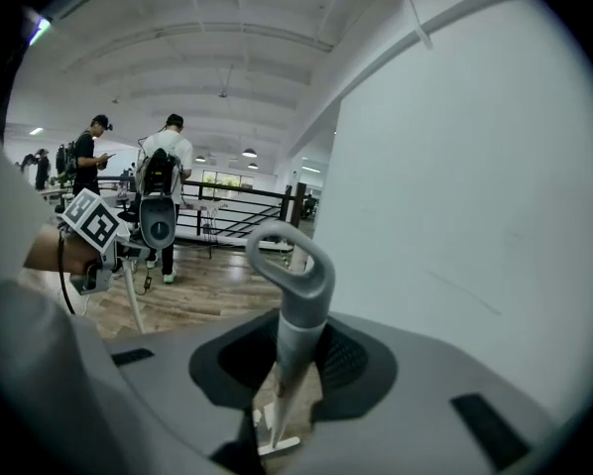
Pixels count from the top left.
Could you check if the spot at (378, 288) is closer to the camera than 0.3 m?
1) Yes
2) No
2
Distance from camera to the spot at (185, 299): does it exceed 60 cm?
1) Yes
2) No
1
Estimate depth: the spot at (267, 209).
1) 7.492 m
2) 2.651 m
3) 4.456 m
2
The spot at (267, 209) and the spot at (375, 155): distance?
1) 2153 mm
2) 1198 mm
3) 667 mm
1
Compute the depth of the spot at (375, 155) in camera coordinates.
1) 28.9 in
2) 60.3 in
1
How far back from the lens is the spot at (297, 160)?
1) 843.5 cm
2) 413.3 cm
2
